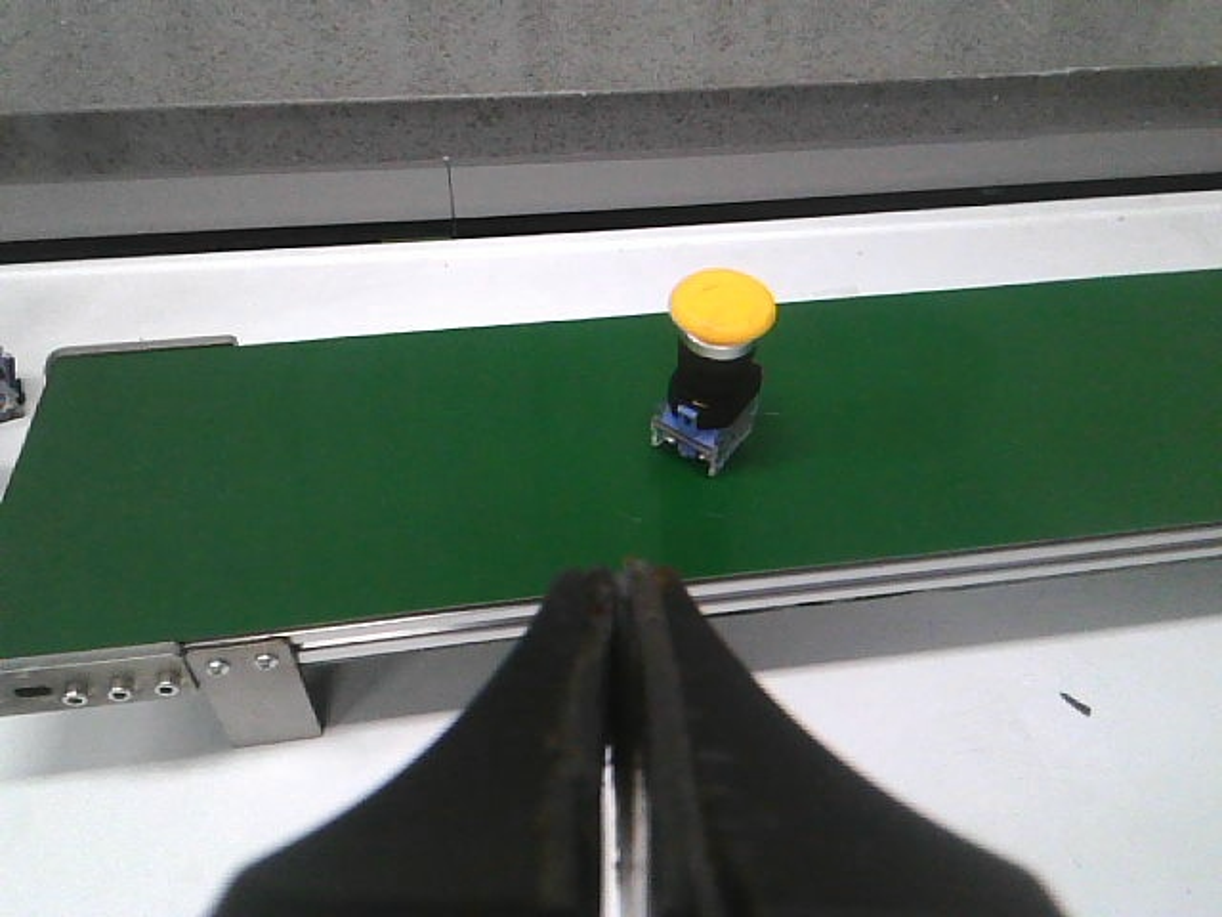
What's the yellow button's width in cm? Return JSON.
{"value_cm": 3.6}

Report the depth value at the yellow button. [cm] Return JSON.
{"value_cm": 32.2}

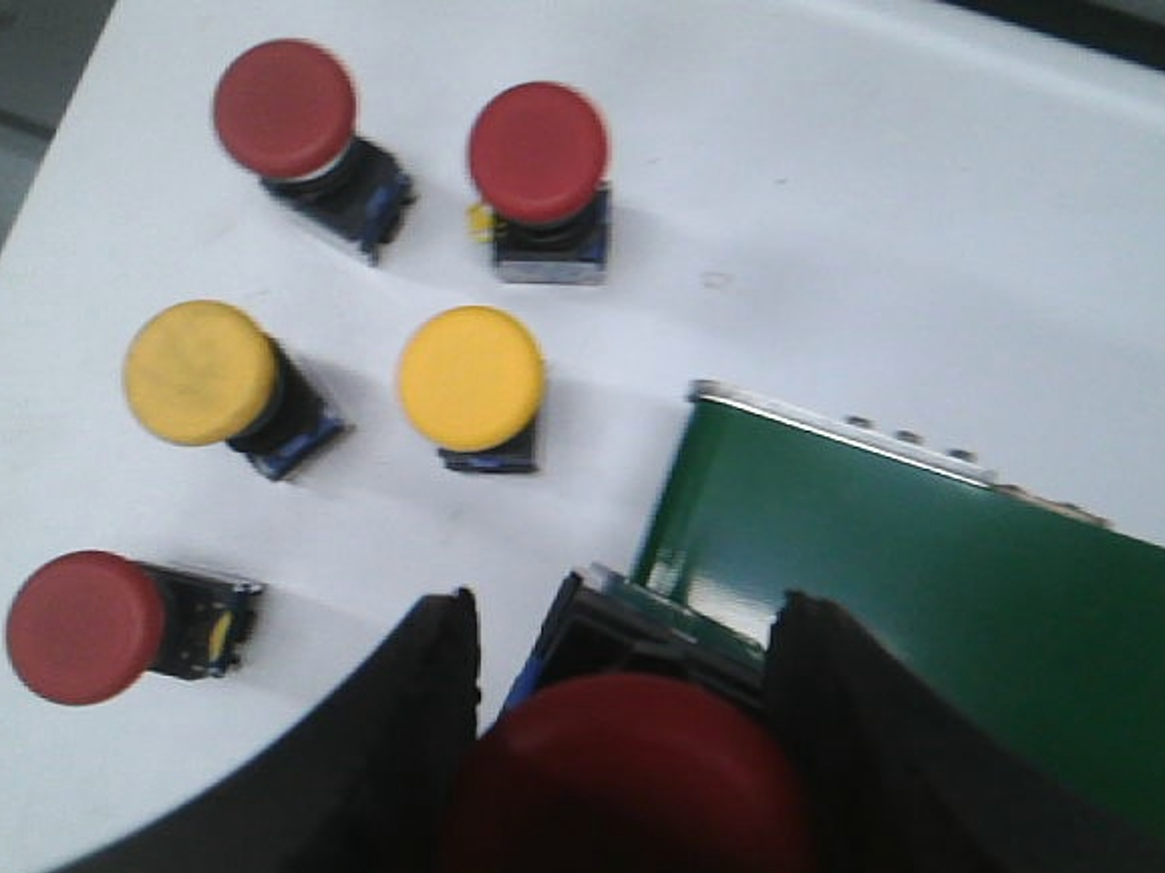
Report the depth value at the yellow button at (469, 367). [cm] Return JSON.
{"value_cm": 25.4}

